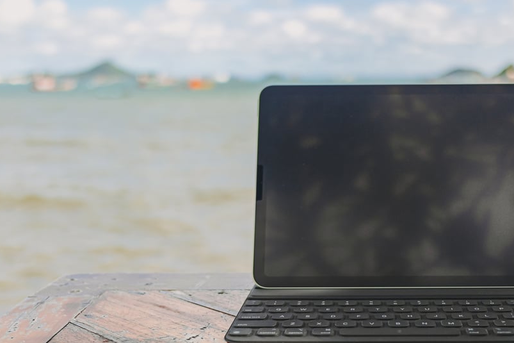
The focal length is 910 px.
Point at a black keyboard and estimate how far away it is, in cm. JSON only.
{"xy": [409, 324], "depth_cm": 64.6}
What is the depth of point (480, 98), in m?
0.738
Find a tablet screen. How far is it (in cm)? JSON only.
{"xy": [402, 187], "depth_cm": 72.9}
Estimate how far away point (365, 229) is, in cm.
72.1
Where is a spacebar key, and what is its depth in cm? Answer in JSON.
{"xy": [401, 331], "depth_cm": 63.7}
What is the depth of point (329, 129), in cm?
74.3
